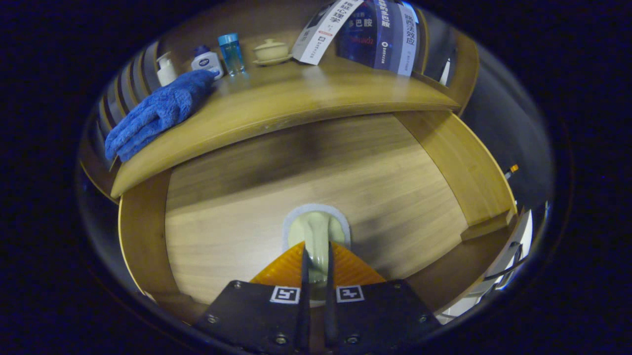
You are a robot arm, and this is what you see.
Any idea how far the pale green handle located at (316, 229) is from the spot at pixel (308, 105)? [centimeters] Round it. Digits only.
13
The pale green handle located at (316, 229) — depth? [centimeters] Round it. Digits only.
14
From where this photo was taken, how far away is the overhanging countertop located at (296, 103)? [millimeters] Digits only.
129
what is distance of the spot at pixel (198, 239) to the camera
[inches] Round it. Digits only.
6
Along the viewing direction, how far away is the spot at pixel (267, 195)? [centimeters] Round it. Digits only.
20
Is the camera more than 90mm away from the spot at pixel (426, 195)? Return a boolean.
True
